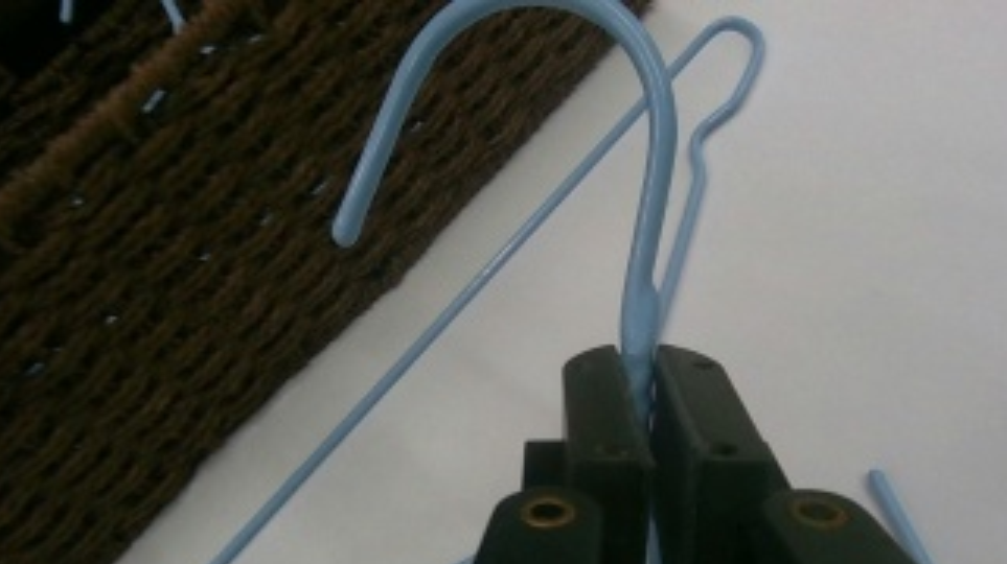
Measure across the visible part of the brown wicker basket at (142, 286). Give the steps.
Real size ≈ 11.2 cm
Opposite edges: (77, 130), (305, 358)
Apparent size = √((305 - 77)² + (358 - 130)²) = 322 px
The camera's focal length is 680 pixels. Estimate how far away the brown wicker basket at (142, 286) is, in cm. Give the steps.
Depth = focal length × real size / apparent size = 680 × 11.2 / 322 = 23.7 cm
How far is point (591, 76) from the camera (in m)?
0.31
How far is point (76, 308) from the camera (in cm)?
21.7
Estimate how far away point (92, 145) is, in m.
0.20
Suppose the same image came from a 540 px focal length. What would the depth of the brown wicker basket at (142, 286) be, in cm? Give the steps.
Depth = focal length × real size / apparent size = 540 × 11.2 / 322 = 18.8 cm
